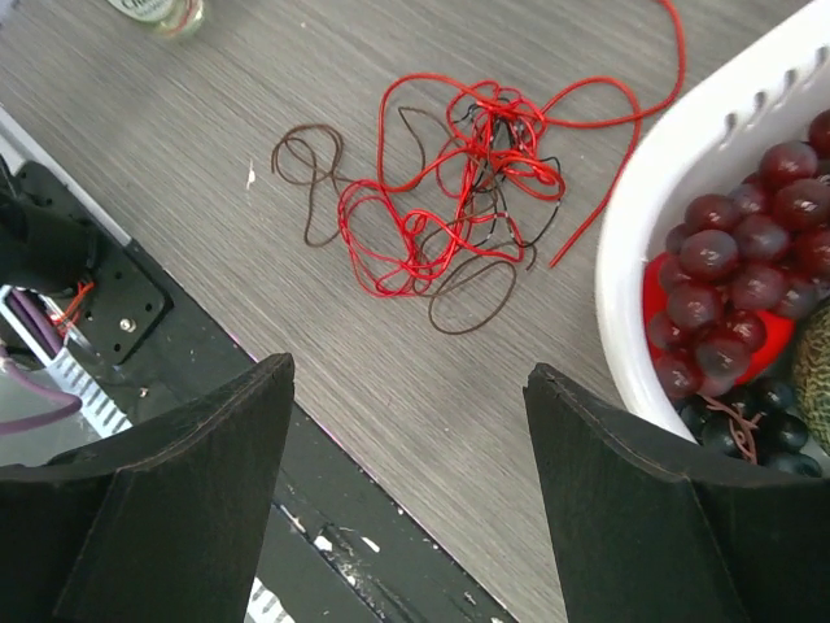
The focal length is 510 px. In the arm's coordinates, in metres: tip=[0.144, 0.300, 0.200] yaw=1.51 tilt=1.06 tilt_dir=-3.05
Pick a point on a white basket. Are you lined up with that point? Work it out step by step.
White basket: at (759, 103)
Spot straight below the gripper: (487, 384)
Gap right in the image: about 0.115 m
Gap up in the image: about 0.095 m
Image right, in the arm's axes = (cos(yaw), sin(yaw)) = (cos(1.51), sin(1.51)) = (0.061, 0.998)
Image up, in the arm's axes = (-sin(yaw), cos(yaw)) = (-0.998, 0.061)
Move = gap right * image right + gap up * image up = 0.115 * (0.061, 0.998) + 0.095 * (-0.998, 0.061) = (-0.088, 0.121) m
Goal = tip + move = (0.144, 0.300) + (-0.088, 0.121) = (0.056, 0.421) m
Distance to move = sqrt((-0.088)^2 + 0.121^2) = 0.150 m
Lined up (within 0.02 m)? 0.150 >= 0.02, so no
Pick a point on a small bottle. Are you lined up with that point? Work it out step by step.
Small bottle: at (171, 18)
Spot straight below the gripper: (487, 384)
Gap right in the image: about -0.234 m
Gap up in the image: about 0.280 m
Image right, in the arm's axes = (cos(yaw), sin(yaw)) = (cos(1.51), sin(1.51)) = (0.061, 0.998)
Image up, in the arm's axes = (-sin(yaw), cos(yaw)) = (-0.998, 0.061)
Move = gap right * image right + gap up * image up = -0.234 * (0.061, 0.998) + 0.280 * (-0.998, 0.061) = (-0.294, -0.216) m
Goal = tip + move = (0.144, 0.300) + (-0.294, -0.216) = (-0.150, 0.084) m
Distance to move = sqrt((-0.294)^2 + (-0.216)^2) = 0.365 m
Lined up (within 0.02 m)? 0.365 >= 0.02, so no
